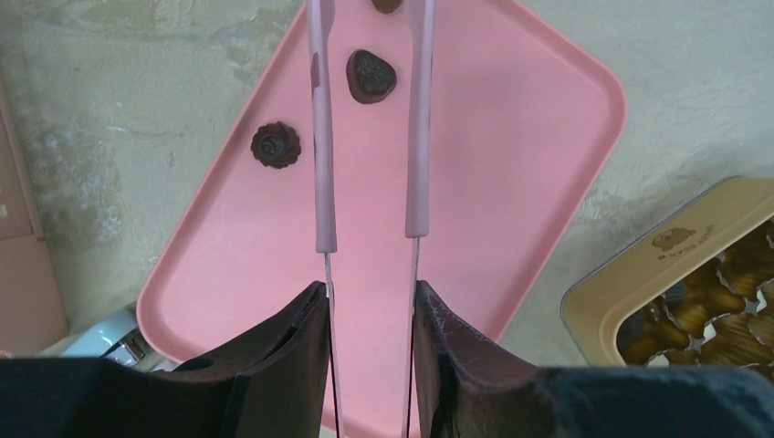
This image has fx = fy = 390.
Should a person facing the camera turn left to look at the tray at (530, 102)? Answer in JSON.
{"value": "yes"}

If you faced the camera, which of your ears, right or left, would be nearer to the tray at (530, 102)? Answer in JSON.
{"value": "left"}

